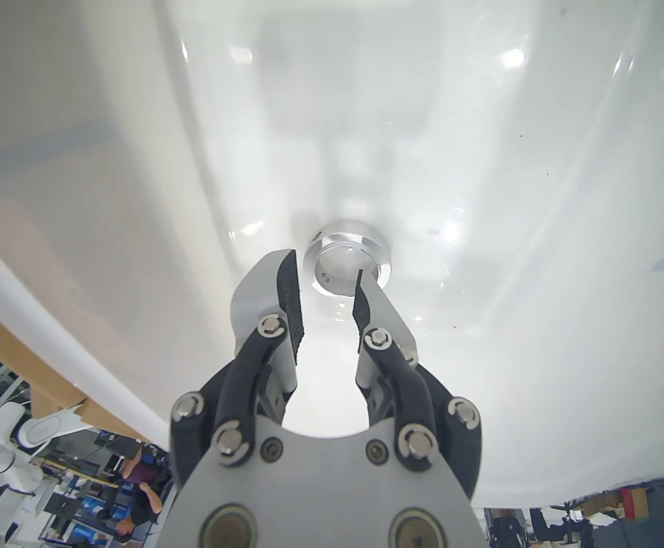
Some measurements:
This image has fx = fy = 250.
Out of the point at (417, 243) and the point at (257, 414), the one further from the camera is the point at (417, 243).
Out of the point at (502, 259) and the point at (240, 151), the one further from the camera is the point at (502, 259).
Out of the point at (283, 498) and the point at (317, 95), the one further from the camera is the point at (317, 95).
Going straight from the point at (417, 243) to the point at (510, 364) covers 14.6 cm.
Relative to the camera, the point at (510, 364) sits at a depth of 19.6 cm.
distance from the point at (283, 498) to the point at (240, 151) is roughly 13.0 cm
